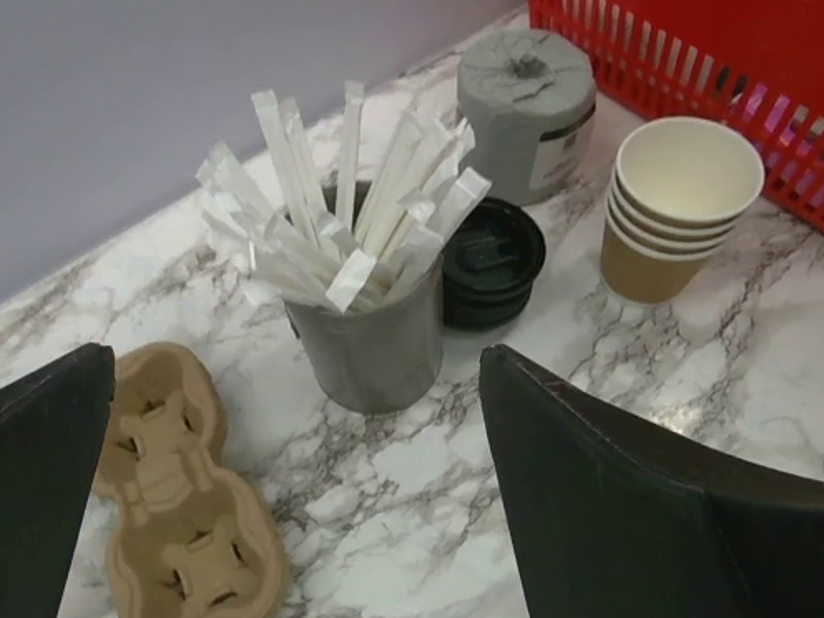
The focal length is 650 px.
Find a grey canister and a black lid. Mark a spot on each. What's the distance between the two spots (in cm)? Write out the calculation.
Grey canister: at (525, 82), depth ≈ 51.2 cm
Black lid: at (495, 255), depth ≈ 49.7 cm
Offset across the image ≈ 14.0 cm
Depth offset = 51.2 - 49.7 = 1.5 cm
Distance = sqrt(offset across the image^2 + depth offset^2) = sqrt(14.0^2 + 1.5^2) = 14.1 cm
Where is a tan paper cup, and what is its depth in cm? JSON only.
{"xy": [688, 171], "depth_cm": 45.5}
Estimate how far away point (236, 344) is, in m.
0.56
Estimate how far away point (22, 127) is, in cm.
52.7
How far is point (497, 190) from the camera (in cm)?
57.7
